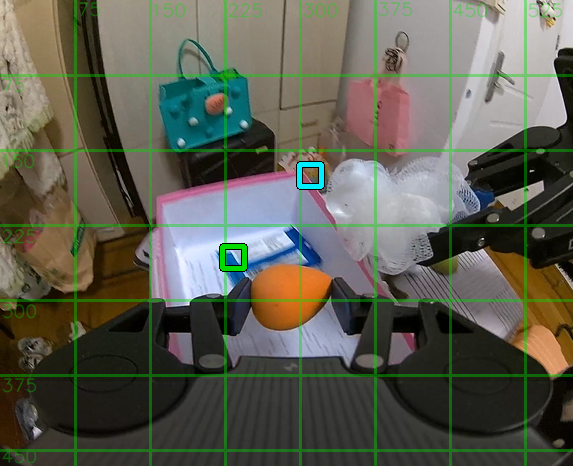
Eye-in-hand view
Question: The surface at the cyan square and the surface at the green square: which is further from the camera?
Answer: surface at the cyan square

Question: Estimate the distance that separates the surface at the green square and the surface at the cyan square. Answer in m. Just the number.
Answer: 1.053

